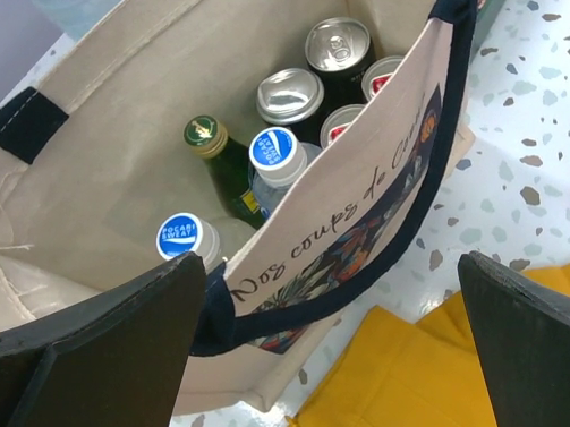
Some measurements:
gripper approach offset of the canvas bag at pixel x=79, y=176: 11.3 cm.
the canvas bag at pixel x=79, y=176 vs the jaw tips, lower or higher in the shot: Higher.
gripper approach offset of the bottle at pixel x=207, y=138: 14.5 cm.
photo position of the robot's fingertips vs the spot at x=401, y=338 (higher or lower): Higher.
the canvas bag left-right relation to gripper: Left.
